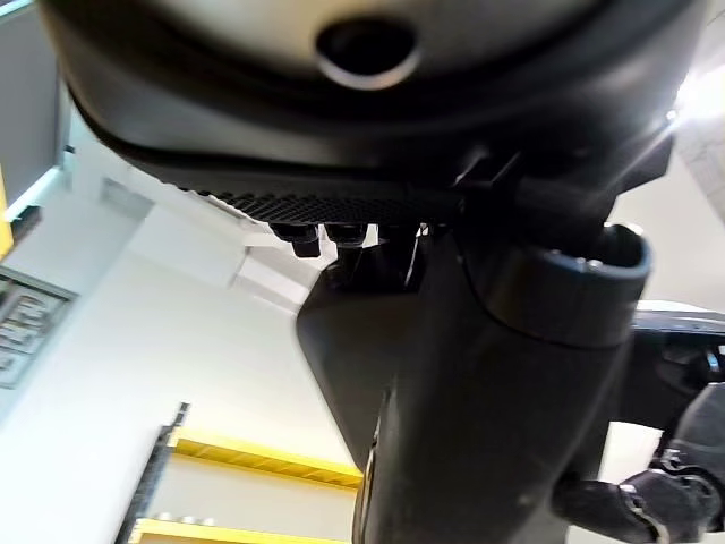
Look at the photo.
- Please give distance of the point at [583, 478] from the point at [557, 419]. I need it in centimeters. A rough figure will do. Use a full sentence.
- The distance separating the point at [583, 478] and the point at [557, 419] is roughly 5 centimeters.
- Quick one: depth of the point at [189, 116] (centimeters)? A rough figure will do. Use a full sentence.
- The point at [189, 116] is at a depth of 5 centimeters.
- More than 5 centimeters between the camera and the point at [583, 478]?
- yes
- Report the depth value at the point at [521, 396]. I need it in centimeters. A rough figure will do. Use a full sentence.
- In camera coordinates, the point at [521, 396] has a depth of 7 centimeters.
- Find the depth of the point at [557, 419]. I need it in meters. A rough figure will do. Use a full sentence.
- Looking through the camera, the point at [557, 419] is about 0.07 meters away.
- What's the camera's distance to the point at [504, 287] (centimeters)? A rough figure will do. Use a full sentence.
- The z-distance from the camera to the point at [504, 287] is 6 centimeters.
